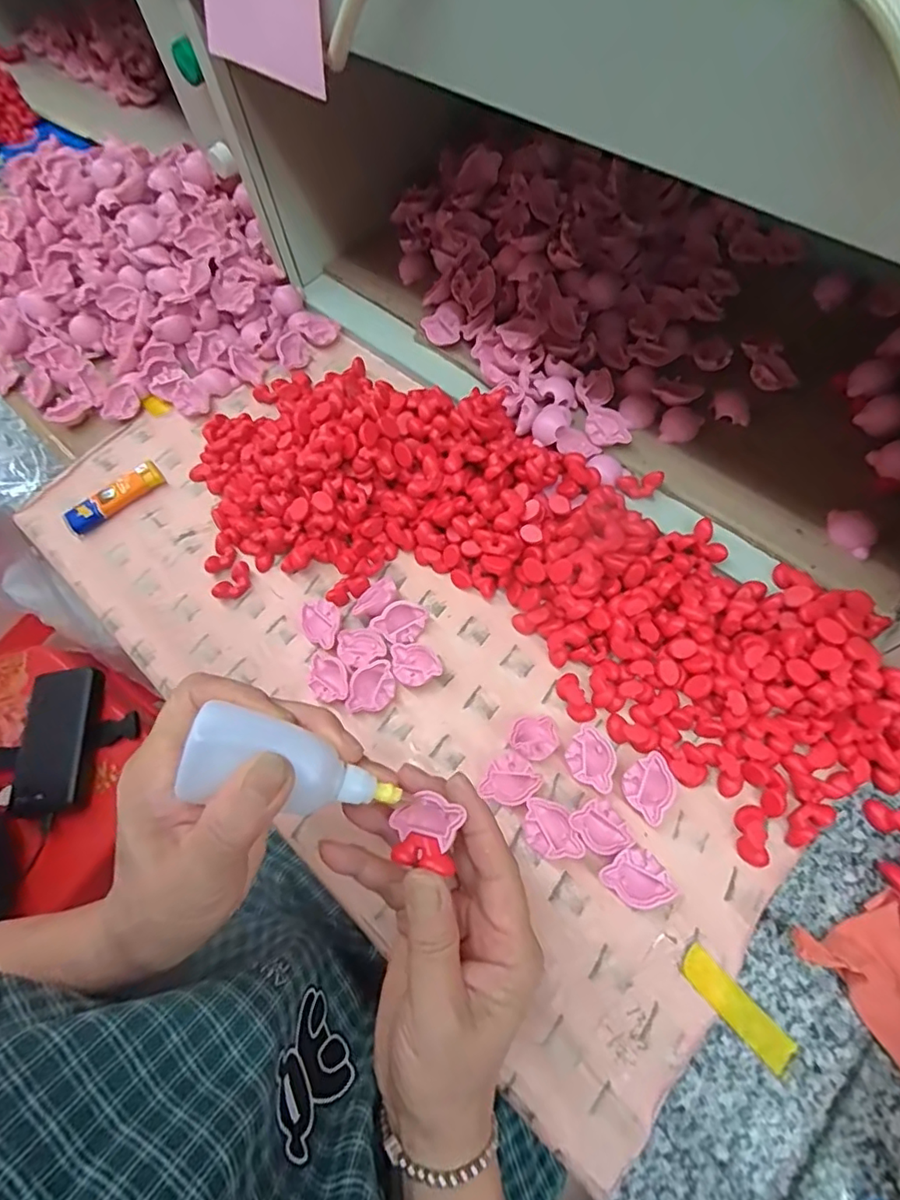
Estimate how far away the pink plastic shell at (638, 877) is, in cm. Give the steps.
Edge pixels: (616, 854), (665, 905)
Actual size ≈ 3.8 cm
Size in pixels = √((665 − 616)² + (905 − 854)²) = 71 px
Focal length ≈ 560 px
Depth = focal length × actual size ÷ size in pixels = 560 × 3.8 ÷ 71 = 30.0 cm
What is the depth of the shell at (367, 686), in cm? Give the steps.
Edge pixels: (374, 661), (374, 713)
Actual size ≈ 3.4 cm
Size in pixels = 713 − 661 = 52 px
Depth = focal length × actual size ÷ size in pixels = 560 × 3.4 ÷ 52 = 36.6 cm
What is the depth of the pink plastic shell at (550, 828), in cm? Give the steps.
Edge pixels: (533, 797), (562, 859)
Actual size ≈ 3.8 cm
Size in pixels = √((562 − 533)² + (859 − 797)²) = 68 px
Depth = focal length × actual size ÷ size in pixels = 560 × 3.8 ÷ 68 = 31.3 cm
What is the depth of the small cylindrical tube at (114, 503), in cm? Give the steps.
Edge pixels: (68, 528), (160, 470)
Actual size ≈ 8.6 cm
Size in pixels = √((160 − 68)² + (528 − 470)²) = 109 px
Depth = focal length × actual size ÷ size in pixels = 560 × 8.6 ÷ 109 = 44.2 cm
